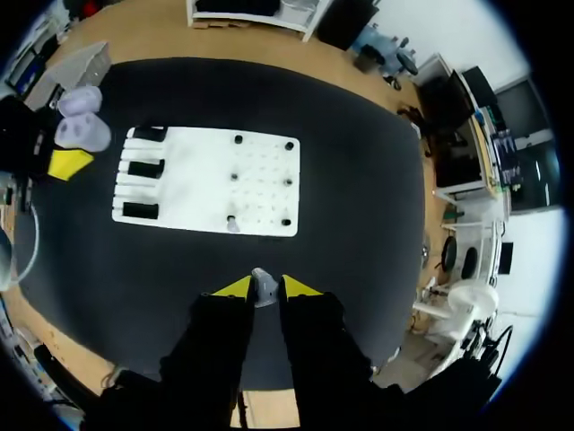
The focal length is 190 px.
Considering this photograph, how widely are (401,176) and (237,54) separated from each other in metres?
1.486

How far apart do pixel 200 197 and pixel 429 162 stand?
8.111 ft

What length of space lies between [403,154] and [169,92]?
53.2 centimetres

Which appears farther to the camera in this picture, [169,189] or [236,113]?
[236,113]

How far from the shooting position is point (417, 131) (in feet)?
1.374

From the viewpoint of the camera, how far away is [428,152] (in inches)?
65.08

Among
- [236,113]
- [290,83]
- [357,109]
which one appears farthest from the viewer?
[357,109]

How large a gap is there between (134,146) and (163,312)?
0.894ft

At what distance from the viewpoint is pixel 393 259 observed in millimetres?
344

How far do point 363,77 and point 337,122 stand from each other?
5.676ft

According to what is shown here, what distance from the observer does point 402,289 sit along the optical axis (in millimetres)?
349

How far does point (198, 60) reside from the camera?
0.914ft

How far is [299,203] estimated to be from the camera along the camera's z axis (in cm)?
29.9

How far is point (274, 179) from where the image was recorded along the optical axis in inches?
11.32

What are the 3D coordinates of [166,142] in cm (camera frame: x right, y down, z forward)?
(-17.1, -10.6, 25.1)

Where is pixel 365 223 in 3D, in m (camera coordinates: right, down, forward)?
(0.170, 0.025, 0.329)

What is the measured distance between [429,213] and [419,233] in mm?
1798

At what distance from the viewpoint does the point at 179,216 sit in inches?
9.82

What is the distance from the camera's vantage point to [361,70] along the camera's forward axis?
1.381 m

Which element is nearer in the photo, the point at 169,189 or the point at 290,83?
the point at 169,189

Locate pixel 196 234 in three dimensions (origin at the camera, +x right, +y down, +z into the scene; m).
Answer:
(-0.113, 0.036, 0.258)

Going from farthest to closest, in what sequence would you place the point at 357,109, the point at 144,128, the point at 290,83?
the point at 357,109 > the point at 290,83 > the point at 144,128

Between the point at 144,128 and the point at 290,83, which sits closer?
the point at 144,128
